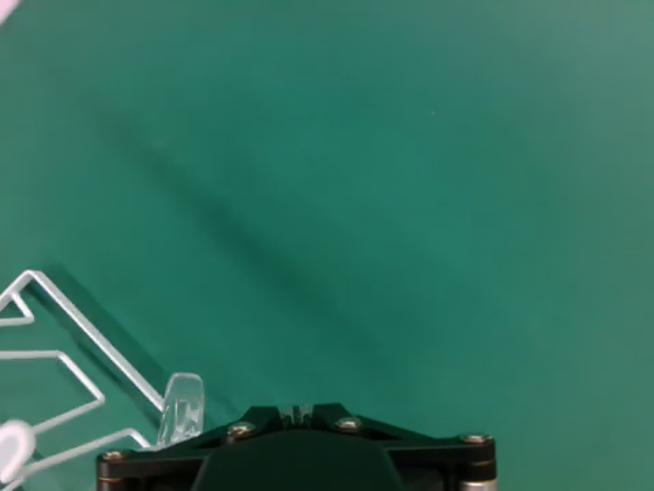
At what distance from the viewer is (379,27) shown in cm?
43.0

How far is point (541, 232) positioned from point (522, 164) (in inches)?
1.86

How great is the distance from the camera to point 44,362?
42.8 centimetres

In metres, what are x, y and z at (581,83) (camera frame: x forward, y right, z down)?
(0.420, 0.169, -0.107)

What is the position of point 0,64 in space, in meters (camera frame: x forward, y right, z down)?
(0.443, -0.238, -0.132)

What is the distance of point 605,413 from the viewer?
408 millimetres

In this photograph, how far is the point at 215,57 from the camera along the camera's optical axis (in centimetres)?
43.5

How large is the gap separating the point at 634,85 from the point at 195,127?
296mm

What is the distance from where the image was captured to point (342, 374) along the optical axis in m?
0.42

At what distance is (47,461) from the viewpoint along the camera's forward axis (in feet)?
1.37

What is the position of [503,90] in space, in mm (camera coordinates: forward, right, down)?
(422, 118, -104)

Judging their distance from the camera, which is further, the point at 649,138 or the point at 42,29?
the point at 42,29

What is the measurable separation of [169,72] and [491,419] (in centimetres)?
32.5

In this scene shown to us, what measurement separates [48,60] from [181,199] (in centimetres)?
14.3

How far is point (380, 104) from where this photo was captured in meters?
0.43

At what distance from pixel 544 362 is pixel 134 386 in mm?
279

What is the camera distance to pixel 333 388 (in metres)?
0.42

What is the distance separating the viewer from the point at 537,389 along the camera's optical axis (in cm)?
41.1

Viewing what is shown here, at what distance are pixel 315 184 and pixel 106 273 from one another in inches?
6.30

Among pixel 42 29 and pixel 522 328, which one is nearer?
pixel 522 328
